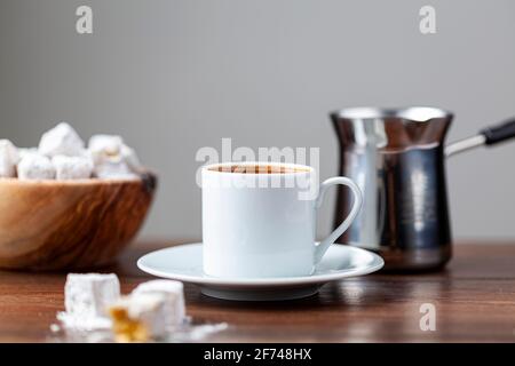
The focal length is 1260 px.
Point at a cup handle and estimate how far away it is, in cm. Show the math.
Pixel: (348, 219)
Edge pixels: (317, 263), (348, 178)
Span in the image = sqrt((348 - 317)**2 + (263 - 178)**2) = 90 px
Physical span ~ 4.5 cm
Depth = focal length * physical span / span in the image = 1260 * 4.5 / 90 = 63.0 cm
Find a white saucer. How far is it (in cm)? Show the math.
Pixel: (259, 288)
Edge pixels: (137, 265), (380, 268)
Span in the image = sqrt((380 - 137)**2 + (268 - 265)**2) = 243 px
Physical span ~ 11.9 cm
Depth = focal length * physical span / span in the image = 1260 * 11.9 / 243 = 61.7 cm
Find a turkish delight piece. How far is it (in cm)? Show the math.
Pixel: (139, 317)
Edge pixels: (112, 326), (165, 308)
Span in the image = sqrt((165 - 112)**2 + (326 - 308)**2) = 56 px
Physical span ~ 2.4 cm
Depth = focal length * physical span / span in the image = 1260 * 2.4 / 56 = 54.0 cm
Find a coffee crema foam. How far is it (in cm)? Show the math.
Pixel: (258, 169)
Edge pixels: (208, 168), (309, 170)
Span in the image = sqrt((309 - 208)**2 + (170 - 168)**2) = 101 px
Physical span ~ 5.1 cm
Depth = focal length * physical span / span in the image = 1260 * 5.1 / 101 = 63.6 cm
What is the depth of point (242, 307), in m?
0.60
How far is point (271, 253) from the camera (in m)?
0.60
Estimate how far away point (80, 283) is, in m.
0.57
